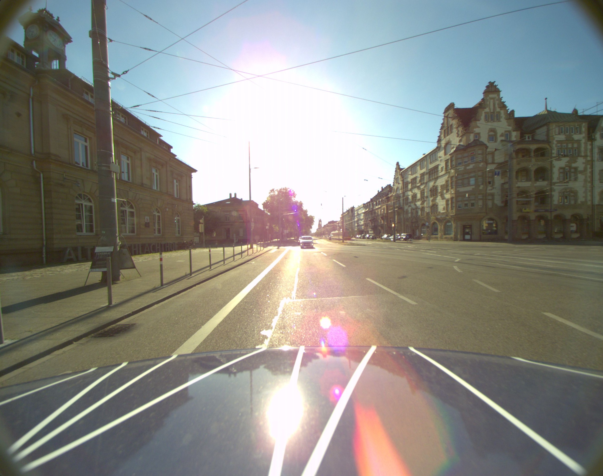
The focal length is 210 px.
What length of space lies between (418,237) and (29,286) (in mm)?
56145

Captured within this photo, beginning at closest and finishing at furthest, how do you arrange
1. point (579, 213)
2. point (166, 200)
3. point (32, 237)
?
point (32, 237)
point (166, 200)
point (579, 213)

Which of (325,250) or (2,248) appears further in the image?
(325,250)

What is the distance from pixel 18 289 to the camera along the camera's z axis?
683 cm

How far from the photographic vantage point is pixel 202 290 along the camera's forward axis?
704 centimetres

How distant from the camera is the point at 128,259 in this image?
25.3ft

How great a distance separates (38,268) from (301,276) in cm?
1363

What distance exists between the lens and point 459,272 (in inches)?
350

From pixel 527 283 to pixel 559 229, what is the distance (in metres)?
45.0

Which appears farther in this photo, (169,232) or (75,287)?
(169,232)

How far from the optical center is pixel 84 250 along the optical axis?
13.2 metres

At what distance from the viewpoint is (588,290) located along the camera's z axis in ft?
19.3

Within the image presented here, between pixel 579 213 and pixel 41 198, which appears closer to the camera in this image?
pixel 41 198

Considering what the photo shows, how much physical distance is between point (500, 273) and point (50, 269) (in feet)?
67.6

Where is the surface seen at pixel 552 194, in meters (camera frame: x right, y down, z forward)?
(37.97, -7.01, 32.15)

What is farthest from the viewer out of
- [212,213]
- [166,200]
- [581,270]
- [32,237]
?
[212,213]

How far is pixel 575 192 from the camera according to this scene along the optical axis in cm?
3209

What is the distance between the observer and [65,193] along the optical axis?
1263 cm

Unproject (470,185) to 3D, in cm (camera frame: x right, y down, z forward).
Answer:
(2716, -882, 3416)

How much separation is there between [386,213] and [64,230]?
70.9 metres

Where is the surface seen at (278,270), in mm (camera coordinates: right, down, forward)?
(-1226, 1527, 10649)

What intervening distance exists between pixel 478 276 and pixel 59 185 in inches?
850

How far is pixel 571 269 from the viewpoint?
351 inches
